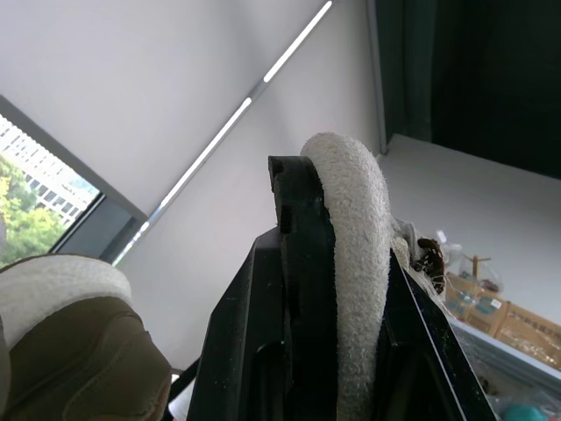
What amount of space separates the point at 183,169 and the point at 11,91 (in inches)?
19.81

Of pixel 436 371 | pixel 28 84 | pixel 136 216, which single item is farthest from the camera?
pixel 136 216

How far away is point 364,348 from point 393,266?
0.071 ft

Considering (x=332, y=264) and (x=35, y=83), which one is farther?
(x=35, y=83)

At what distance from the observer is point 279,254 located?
0.246ft

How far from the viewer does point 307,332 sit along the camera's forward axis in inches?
2.44

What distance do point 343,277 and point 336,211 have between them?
13 millimetres

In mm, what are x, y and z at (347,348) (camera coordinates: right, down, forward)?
(12, 24, 61)

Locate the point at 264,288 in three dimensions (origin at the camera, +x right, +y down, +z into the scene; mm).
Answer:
(-3, 14, 65)

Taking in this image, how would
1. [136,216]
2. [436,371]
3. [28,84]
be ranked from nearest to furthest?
1. [436,371]
2. [28,84]
3. [136,216]

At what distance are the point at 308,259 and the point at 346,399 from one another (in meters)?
0.025

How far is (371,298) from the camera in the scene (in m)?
0.061

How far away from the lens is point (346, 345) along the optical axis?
0.061m

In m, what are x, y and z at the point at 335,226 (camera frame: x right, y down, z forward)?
(0.010, 0.002, 0.067)

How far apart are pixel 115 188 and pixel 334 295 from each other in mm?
1087

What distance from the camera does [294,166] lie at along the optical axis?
79mm

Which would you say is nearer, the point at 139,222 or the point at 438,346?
the point at 438,346

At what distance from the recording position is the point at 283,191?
0.073 meters

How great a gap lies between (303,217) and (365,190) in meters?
0.013

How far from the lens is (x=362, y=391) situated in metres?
0.061

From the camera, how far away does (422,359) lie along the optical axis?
0.184 feet

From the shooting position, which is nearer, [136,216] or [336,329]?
[336,329]

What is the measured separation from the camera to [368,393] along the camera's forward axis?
0.199 ft
